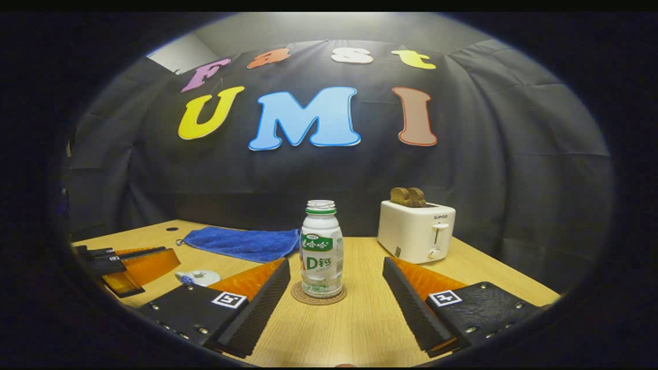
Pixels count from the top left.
the white toaster near x=416, y=231 vs the wooden table near x=353, y=330 depth delta (mm): 168
the round coaster near x=319, y=300 range from camera (mm): 208
range to the blue towel near x=243, y=243 (mm): 389
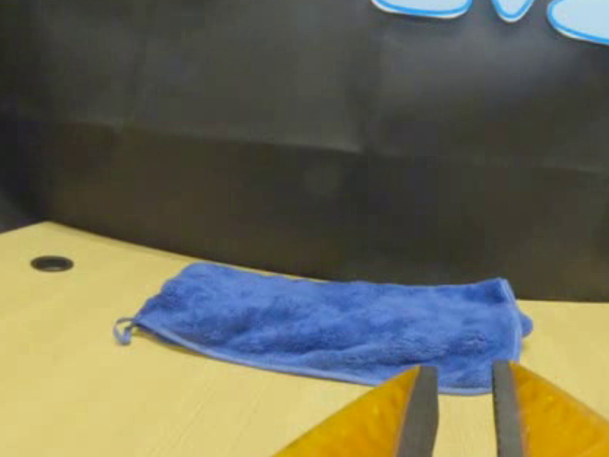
the point at x=117, y=174 vs the point at x=86, y=321 depth delta (mm): 243
the point at x=508, y=345 range from camera (mm): 415
range to the point at x=551, y=82 (mm): 526
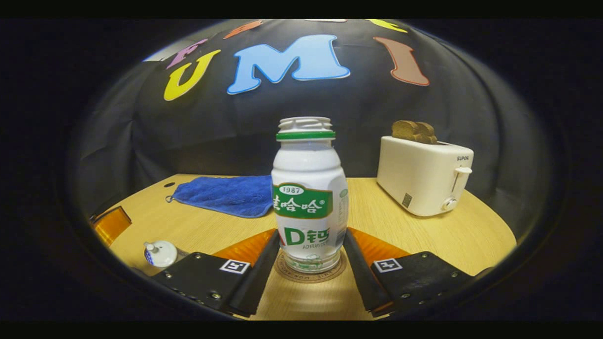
the point at x=330, y=82 vs the white toaster near x=424, y=174 depth delta (mm): 138
the round coaster near x=310, y=278 range from camera (mm): 119
range to the blue towel near x=226, y=194 (mm): 312
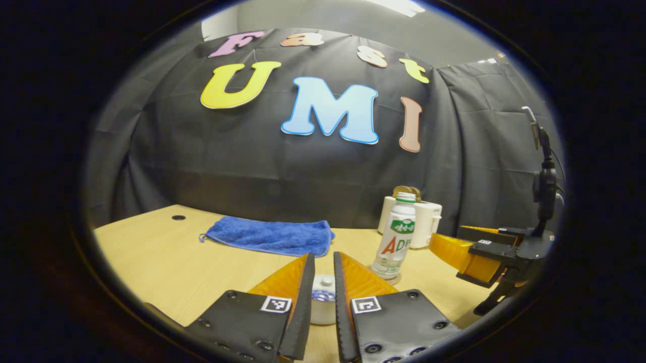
the point at x=412, y=163 vs the point at x=251, y=144 depth delta (mm): 163
the point at x=354, y=81 range from camera (mm): 663
range to the point at x=282, y=154 (mm): 617
